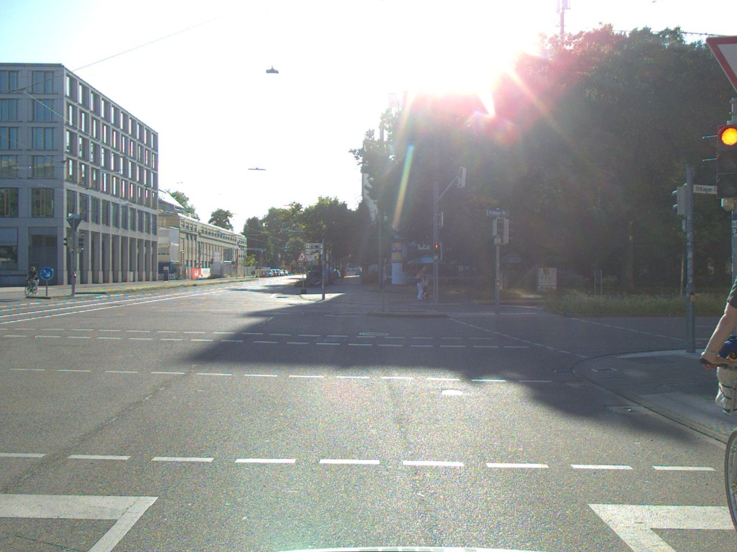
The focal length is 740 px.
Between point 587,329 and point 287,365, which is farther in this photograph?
point 587,329

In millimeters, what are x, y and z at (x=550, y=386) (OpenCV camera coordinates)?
(2655, 1531, 10809)

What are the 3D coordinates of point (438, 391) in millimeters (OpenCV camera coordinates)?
(945, 1500, 10094)

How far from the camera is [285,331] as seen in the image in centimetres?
1885

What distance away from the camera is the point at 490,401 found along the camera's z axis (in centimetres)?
940

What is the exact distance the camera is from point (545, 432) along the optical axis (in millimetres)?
7563

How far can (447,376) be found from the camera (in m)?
11.5

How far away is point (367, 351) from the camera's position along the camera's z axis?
15.0 metres

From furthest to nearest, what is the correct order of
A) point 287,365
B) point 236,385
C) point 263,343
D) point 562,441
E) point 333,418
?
point 263,343, point 287,365, point 236,385, point 333,418, point 562,441

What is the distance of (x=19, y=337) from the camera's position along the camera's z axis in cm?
1631

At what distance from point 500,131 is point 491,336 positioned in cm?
2757

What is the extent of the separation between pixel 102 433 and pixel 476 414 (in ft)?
13.2

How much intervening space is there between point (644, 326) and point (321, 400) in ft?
47.3

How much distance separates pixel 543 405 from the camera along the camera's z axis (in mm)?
9149

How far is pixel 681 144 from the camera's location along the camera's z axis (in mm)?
42819

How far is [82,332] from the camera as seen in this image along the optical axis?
57.7ft

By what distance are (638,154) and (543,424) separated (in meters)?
42.9

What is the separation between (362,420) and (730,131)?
17.1 ft

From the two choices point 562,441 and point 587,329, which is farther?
point 587,329

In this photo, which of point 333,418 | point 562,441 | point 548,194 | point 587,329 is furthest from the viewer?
point 548,194

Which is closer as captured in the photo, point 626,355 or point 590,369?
point 590,369

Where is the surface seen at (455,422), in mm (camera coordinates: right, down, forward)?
(943, 1512, 8046)

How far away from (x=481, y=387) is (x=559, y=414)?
195 cm
